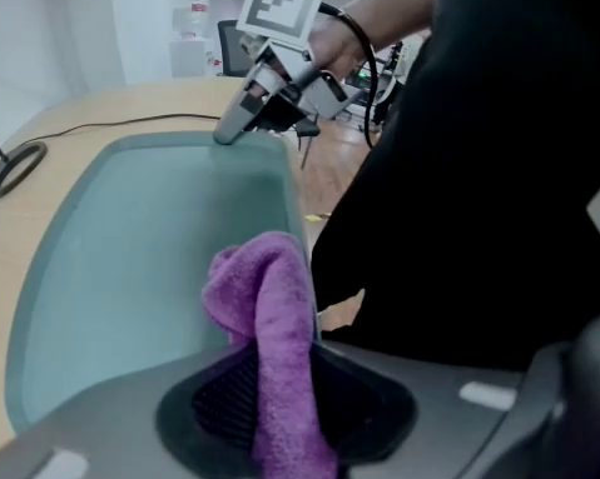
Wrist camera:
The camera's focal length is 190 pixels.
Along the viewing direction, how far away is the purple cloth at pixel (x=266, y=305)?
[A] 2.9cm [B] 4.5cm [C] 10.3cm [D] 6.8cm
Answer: C
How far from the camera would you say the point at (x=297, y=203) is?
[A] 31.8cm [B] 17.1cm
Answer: B
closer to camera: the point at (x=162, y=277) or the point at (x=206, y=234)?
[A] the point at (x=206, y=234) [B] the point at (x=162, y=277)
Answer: B
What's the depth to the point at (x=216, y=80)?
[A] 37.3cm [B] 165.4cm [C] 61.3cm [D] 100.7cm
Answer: A
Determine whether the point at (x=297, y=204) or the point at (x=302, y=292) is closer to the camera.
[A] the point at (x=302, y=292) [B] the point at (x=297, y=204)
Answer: A
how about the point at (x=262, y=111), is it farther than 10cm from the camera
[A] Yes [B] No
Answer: A
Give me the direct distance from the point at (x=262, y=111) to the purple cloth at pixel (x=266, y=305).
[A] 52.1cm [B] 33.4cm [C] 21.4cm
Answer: C
